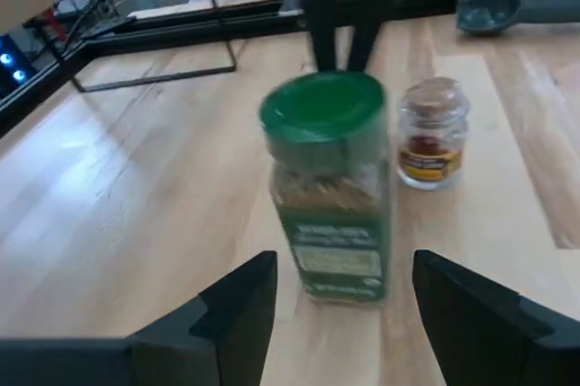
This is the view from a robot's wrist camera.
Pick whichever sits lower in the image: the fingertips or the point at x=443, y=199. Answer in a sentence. In the image, the fingertips appear lower than the point at x=443, y=199.
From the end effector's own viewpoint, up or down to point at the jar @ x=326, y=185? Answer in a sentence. The answer is up.
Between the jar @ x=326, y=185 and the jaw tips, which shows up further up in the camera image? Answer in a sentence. In the camera image, the jar @ x=326, y=185 appears further up.
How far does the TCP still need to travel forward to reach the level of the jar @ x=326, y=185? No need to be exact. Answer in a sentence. It's 2 cm.
